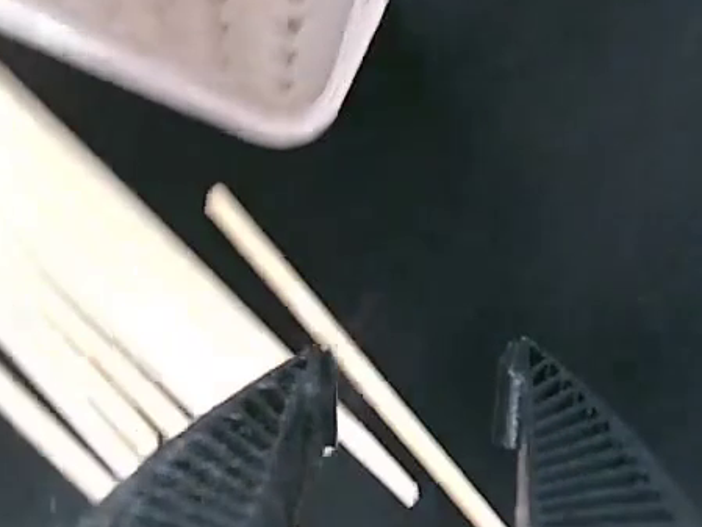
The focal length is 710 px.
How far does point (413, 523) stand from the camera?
0.195 m

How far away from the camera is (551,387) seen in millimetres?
116

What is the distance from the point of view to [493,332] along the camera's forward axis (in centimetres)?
20.3

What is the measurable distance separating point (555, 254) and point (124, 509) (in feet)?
0.496

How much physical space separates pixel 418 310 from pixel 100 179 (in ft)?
0.308

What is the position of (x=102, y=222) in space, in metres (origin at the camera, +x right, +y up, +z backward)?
(-0.066, 0.011, -0.192)

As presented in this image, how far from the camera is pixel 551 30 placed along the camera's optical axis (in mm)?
215

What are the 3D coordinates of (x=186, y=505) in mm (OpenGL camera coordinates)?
(-20, -30, -91)

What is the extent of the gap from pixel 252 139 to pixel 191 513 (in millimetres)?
129

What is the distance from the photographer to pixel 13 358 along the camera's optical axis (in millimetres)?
187

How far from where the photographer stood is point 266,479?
97 mm

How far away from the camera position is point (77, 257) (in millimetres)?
191

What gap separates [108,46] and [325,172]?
0.223 ft

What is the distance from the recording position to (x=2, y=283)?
0.617 feet

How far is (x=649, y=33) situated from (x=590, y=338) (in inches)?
3.86

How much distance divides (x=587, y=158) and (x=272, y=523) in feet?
0.511

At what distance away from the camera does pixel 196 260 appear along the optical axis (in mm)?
195

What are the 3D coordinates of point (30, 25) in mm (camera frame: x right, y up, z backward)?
(-87, 64, -195)
